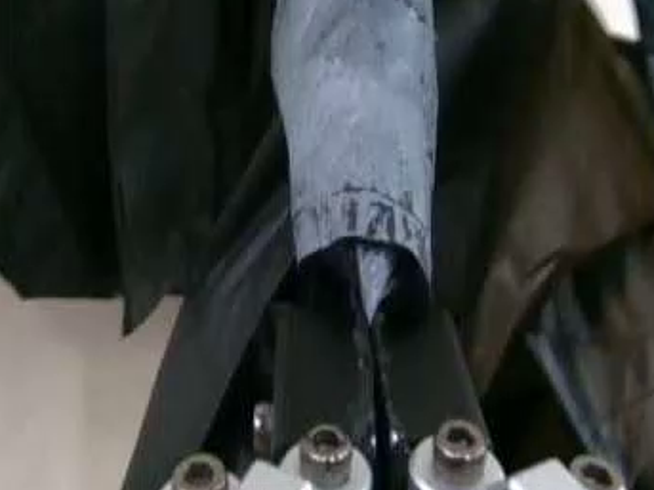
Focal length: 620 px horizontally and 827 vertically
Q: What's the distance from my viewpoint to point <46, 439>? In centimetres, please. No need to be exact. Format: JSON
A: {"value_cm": 46}
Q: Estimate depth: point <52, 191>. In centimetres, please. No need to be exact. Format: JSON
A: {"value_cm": 33}
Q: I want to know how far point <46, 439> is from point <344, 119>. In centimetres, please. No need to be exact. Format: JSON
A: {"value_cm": 43}
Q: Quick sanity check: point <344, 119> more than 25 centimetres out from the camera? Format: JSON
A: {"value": false}
